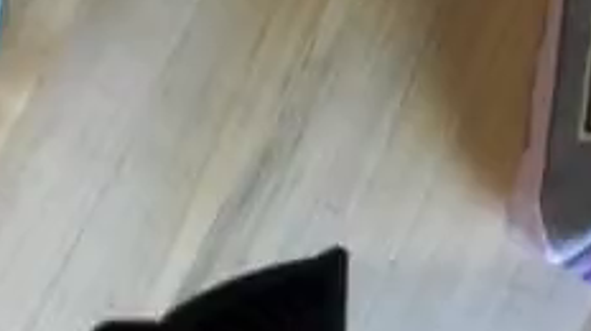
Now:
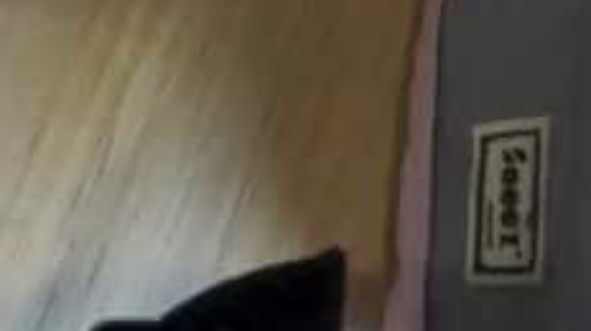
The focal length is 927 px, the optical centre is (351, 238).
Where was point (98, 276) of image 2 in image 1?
[300, 141]
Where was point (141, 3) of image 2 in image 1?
out of view
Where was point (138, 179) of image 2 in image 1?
[334, 67]
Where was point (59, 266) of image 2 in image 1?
[273, 132]
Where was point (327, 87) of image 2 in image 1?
out of view
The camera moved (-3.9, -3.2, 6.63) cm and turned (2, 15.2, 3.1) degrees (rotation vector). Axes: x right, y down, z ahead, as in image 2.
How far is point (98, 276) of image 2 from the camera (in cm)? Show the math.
Match in image 1: (300, 141)
Lens distortion: small
With the camera's turn undone = (300, 141) rotated by (-2, -15.2, -3.1) degrees = (40, 179)
Parallax in y = 179 - 276 = -97 px
Pixels from centre = 179 - 238 = -59 px
Depth = (focal length * move down - pixels from centre * move ahead) / parallax = (927 * (-3.2) - (-59) * 6.63) / (-97) = (-2966.4 - (-391.17)) / (-97) = -2575.23 / (-97) = 26.5 cm
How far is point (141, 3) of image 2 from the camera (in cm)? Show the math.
Match in image 1: out of view, so can't triangulate
Depth by eye ≈ 27.4 cm
